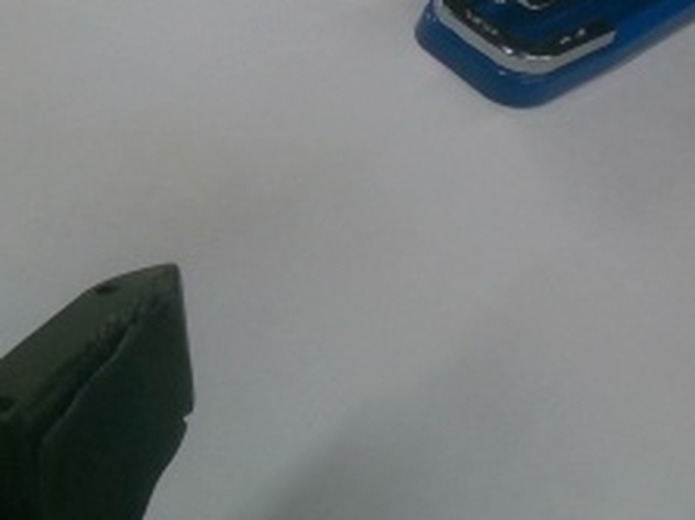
Tell me if pixel column 135, row 344 is farther away than pixel column 282, row 484. Format: JSON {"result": false}
Tell me the distance from the camera to pixel column 67, row 294. [metres] A rough figure will do. Format: JSON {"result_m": 0.17}
Seen from the camera, which is farther off, pixel column 185, row 14 or pixel column 160, row 375? Format: JSON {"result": "pixel column 185, row 14"}
depth of pixel column 422, row 269
[metres] A rough figure will do. Format: JSON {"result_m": 0.18}
What is the depth value of pixel column 687, row 471 in metres? A rough figure will do. Format: JSON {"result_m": 0.14}
Using depth, how far is pixel column 687, row 471 from pixel column 282, row 484 in metres? A rough figure will do. Format: JSON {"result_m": 0.09}
Pixel column 185, row 14 from pixel column 67, row 294, distance in metres? A rough figure will do. Format: JSON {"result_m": 0.12}
